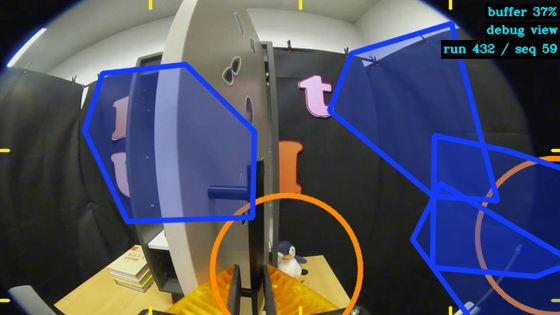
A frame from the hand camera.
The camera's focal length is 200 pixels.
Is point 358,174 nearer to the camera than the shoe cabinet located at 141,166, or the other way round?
The shoe cabinet located at 141,166.
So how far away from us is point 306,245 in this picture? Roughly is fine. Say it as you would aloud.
Ninety-seven centimetres.
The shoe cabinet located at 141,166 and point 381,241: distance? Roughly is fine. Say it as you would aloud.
One hundred twenty-seven centimetres.
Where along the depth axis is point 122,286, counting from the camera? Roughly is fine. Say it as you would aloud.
Forty centimetres.
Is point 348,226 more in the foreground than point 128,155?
No.
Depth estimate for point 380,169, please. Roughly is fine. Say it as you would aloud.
One hundred five centimetres.
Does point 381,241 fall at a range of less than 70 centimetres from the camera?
No.
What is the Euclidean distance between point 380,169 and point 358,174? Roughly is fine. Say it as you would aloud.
Sixteen centimetres.
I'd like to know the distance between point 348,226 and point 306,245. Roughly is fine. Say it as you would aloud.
Twenty-seven centimetres.
